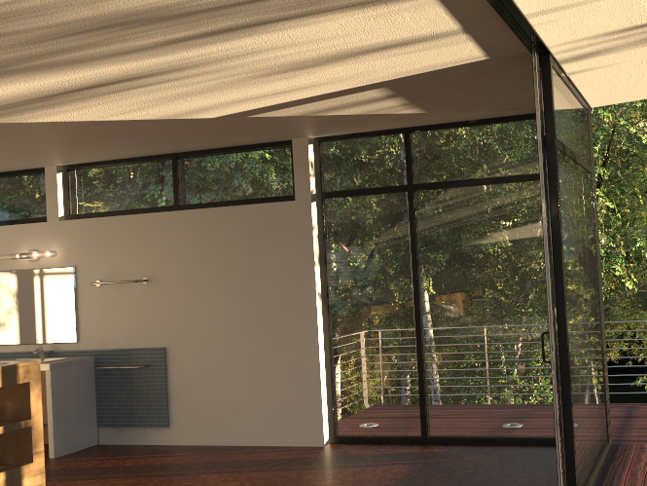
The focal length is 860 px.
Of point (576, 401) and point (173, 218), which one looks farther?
point (173, 218)

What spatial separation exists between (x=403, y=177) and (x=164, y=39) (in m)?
3.56

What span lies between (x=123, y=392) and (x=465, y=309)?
3.12m

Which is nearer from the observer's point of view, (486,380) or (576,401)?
(576,401)

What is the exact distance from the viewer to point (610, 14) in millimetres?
4131

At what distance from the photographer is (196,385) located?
7381mm

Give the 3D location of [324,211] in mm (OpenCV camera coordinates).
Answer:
(13, -253, 7034)

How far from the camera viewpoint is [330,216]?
7.01m

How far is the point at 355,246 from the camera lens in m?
6.92

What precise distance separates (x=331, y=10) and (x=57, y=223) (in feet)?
17.1

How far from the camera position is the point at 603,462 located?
5.55 meters

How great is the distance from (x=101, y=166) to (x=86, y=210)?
16.8 inches

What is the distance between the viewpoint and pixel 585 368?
5060 mm

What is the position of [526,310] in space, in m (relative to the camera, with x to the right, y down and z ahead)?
(1.52, 0.51, 6.34)

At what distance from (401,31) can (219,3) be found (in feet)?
3.19

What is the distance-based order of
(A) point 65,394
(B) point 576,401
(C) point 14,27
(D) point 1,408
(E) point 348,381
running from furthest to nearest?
(A) point 65,394 > (E) point 348,381 > (D) point 1,408 > (B) point 576,401 > (C) point 14,27

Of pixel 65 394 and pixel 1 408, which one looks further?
pixel 65 394

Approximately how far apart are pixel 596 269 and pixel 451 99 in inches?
67.5

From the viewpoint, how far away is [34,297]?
26.4ft

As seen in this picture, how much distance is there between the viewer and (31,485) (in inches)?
195

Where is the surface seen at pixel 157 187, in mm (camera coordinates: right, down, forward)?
(-1426, -480, 7666)

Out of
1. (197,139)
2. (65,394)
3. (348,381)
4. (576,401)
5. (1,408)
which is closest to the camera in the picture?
(576,401)

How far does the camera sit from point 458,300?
656cm
